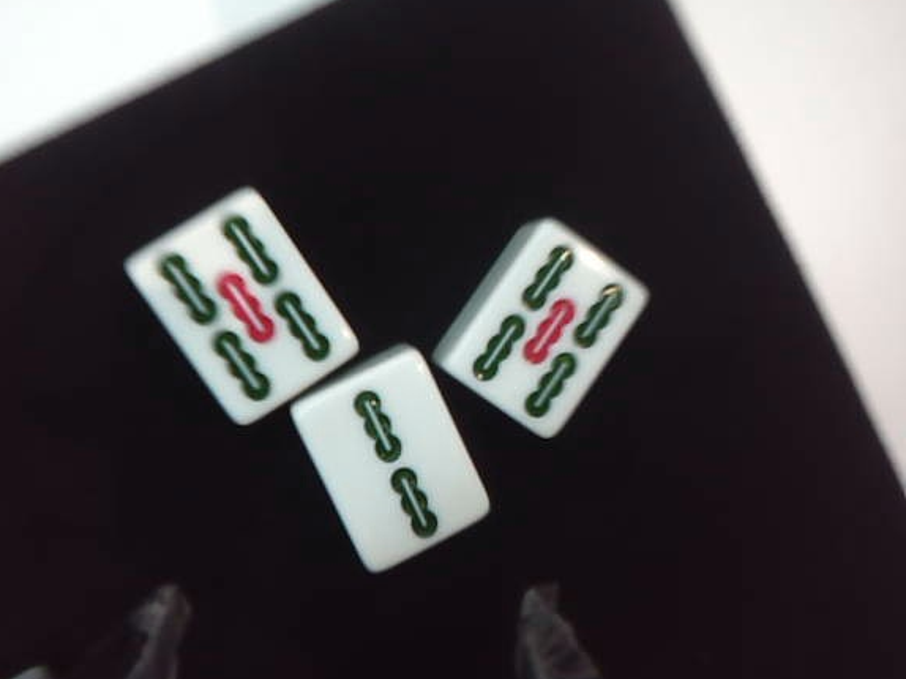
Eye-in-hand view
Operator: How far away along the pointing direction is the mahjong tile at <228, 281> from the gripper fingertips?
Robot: 77 millimetres
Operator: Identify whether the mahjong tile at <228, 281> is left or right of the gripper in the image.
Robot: left
